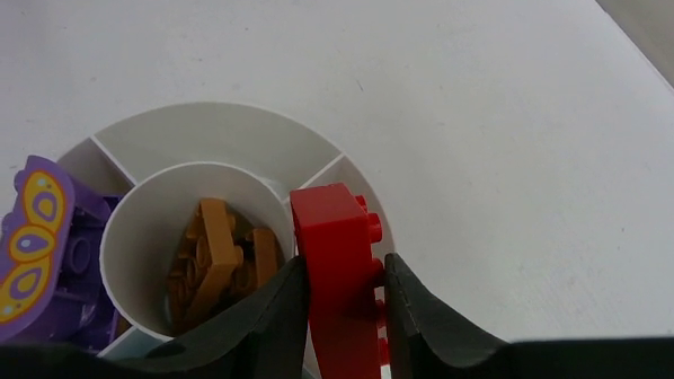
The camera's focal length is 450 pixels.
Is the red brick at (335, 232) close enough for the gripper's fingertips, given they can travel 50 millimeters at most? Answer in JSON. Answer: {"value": true}
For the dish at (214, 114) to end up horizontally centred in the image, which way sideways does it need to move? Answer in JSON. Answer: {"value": "right"}
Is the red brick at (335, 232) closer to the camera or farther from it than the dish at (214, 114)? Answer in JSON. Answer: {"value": "closer"}
